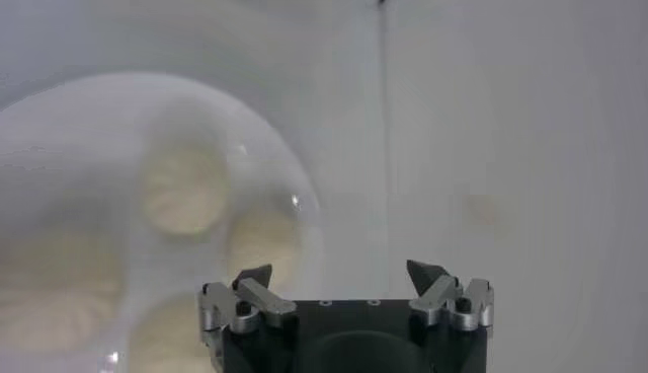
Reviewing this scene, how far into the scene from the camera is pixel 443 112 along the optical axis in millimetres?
473

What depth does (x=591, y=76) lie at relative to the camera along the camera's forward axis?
0.355m

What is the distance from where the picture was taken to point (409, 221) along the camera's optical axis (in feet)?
1.657

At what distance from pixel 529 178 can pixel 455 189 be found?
0.298 feet

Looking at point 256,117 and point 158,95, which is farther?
point 256,117

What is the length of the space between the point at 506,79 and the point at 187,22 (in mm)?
376

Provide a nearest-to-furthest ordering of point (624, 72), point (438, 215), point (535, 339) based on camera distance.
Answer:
point (624, 72)
point (535, 339)
point (438, 215)

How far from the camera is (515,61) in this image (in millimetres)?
410

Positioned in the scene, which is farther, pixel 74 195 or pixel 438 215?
pixel 438 215

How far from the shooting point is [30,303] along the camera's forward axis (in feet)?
0.741

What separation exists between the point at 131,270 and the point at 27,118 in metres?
0.130

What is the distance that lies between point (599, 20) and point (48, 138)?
525 millimetres

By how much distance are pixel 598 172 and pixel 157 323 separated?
0.452 meters

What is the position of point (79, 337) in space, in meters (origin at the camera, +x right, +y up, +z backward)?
(-0.183, -0.106, -0.244)

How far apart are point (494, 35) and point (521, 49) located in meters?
0.042

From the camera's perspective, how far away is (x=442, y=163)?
0.470 metres

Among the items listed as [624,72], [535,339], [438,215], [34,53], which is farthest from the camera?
[438,215]

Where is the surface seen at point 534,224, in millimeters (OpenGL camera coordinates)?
(242, -37, -385)

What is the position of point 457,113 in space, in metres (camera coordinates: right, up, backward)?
(0.180, 0.110, -0.459)

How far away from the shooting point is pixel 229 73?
357mm

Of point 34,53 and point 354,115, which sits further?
point 354,115

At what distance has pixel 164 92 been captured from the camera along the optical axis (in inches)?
11.29

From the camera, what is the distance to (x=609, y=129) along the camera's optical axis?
34.1cm
